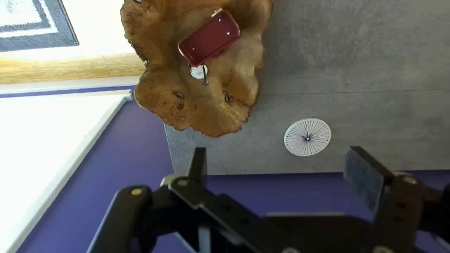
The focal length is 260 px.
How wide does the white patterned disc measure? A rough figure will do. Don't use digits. Four inches
